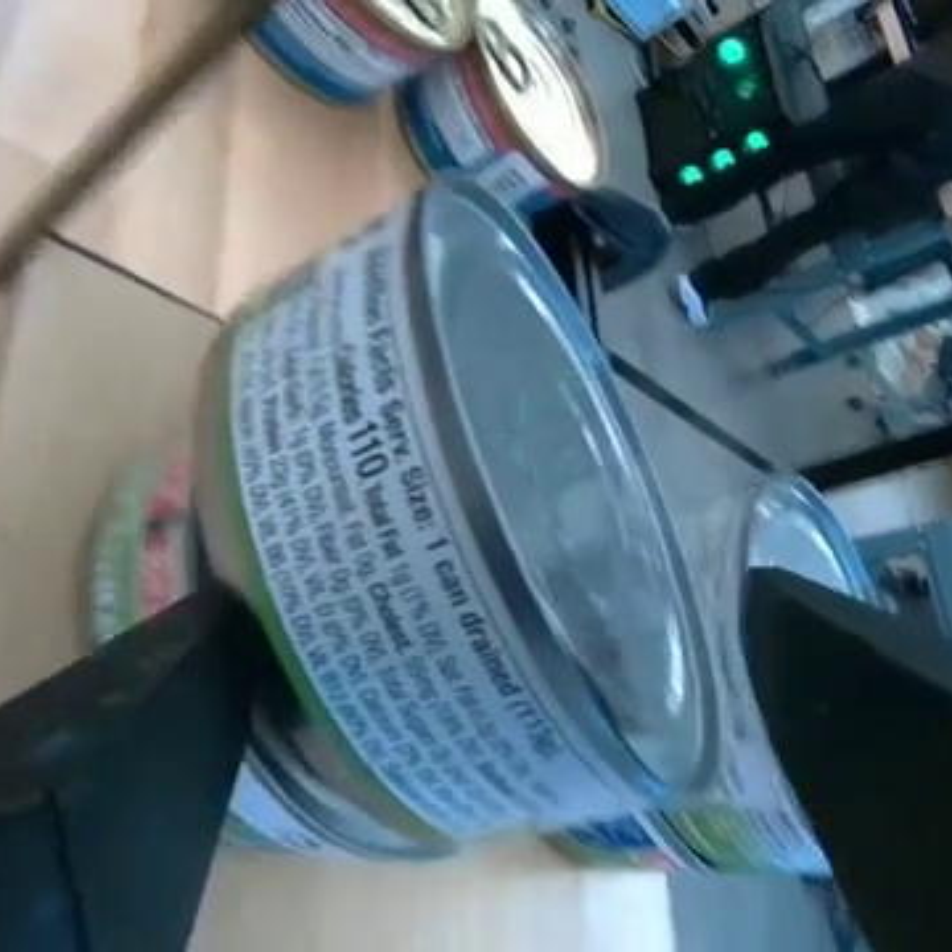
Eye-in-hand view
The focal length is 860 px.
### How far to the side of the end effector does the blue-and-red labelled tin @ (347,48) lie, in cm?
3.1 cm to the left.

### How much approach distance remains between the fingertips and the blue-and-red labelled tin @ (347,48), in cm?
Roughly 21.2 cm.

